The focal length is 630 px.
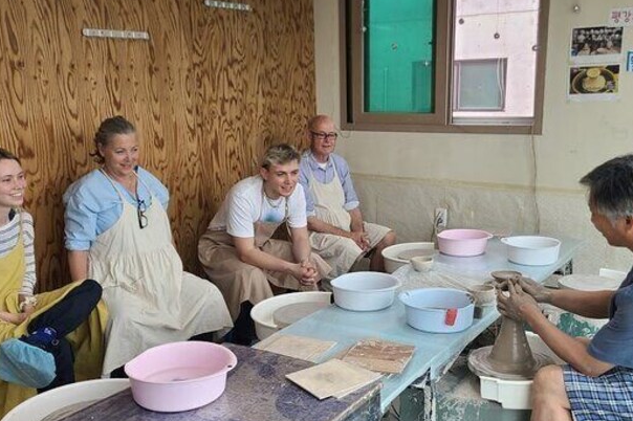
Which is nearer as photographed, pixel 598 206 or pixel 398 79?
pixel 598 206

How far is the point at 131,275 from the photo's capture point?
2.82 metres

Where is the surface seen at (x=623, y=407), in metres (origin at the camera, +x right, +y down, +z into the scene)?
(0.87, 0.56, 1.73)

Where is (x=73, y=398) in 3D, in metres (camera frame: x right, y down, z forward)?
(-0.68, 0.53, 1.80)

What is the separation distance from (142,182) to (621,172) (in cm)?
207

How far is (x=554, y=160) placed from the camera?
3661 millimetres

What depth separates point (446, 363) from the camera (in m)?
1.90

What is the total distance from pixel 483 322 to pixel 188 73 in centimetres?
230

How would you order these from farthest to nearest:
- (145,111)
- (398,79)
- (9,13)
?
(398,79) > (145,111) > (9,13)

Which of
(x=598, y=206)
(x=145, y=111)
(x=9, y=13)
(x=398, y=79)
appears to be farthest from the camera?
(x=398, y=79)

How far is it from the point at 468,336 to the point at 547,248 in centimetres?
95

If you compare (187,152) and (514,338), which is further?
(187,152)

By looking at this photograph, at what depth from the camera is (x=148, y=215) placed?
2.92 m

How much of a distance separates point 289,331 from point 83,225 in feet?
4.04

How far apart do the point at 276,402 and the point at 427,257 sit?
4.91 ft

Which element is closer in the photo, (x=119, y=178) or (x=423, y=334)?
(x=423, y=334)

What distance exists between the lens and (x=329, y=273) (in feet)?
11.1

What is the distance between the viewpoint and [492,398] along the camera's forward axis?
1.91 m

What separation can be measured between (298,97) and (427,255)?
5.78 ft

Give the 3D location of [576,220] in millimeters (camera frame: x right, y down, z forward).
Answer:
(1528, 58, 3625)

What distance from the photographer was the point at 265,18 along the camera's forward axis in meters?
4.07

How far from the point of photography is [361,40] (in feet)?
14.1

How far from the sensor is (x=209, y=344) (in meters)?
1.66
